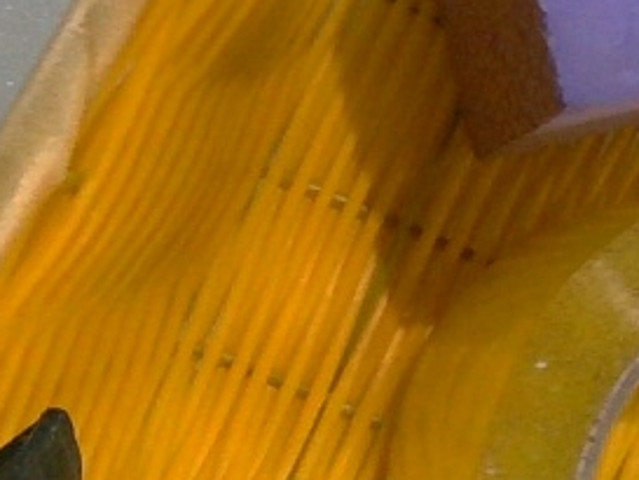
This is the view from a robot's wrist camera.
Does the camera see point (375, 146) from a shorter distance than point (64, 29)? no
Depth difference? point (242, 225) vs. point (66, 328). 3.7 cm
What is the depth value of point (633, 139)? 18.5 cm
distance camera point (459, 148) 18.3 cm
